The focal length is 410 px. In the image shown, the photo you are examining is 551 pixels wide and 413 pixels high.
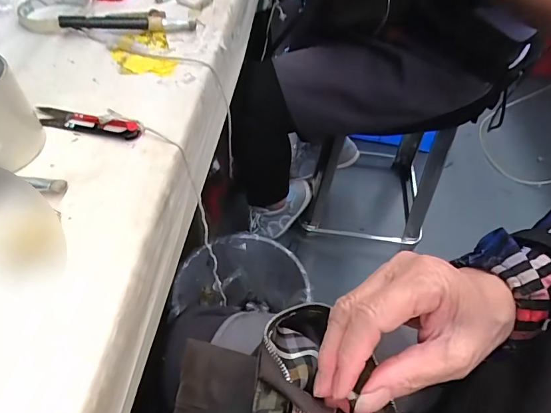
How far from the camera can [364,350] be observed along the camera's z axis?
19.8 cm

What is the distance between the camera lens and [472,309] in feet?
0.692

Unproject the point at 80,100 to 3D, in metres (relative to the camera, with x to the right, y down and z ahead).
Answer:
(-0.188, -0.103, 0.402)

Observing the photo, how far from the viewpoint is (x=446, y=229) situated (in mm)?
1374

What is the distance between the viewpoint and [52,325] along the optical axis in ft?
0.874

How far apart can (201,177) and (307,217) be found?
2.152 ft

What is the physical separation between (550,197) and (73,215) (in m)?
1.417

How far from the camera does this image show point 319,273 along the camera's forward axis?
3.727ft

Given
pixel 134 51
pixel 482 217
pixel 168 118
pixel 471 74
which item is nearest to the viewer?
pixel 168 118

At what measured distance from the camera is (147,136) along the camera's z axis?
14.78 inches

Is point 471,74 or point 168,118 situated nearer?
point 168,118

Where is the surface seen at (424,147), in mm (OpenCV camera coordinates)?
(457, -180, 1271)

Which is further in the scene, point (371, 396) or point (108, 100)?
point (108, 100)

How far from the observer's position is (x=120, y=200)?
0.333 metres

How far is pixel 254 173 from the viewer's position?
0.894m

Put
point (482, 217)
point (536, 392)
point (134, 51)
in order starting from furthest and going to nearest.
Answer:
point (482, 217) → point (134, 51) → point (536, 392)

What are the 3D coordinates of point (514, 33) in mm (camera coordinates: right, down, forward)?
(367, -266, 637)

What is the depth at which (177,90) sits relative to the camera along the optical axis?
1.371ft

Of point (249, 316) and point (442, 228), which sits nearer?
point (249, 316)

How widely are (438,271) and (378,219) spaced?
3.828 feet

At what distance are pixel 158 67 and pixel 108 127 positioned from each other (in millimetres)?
102

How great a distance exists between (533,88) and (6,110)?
151.4 cm

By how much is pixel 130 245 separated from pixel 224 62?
27.7 centimetres
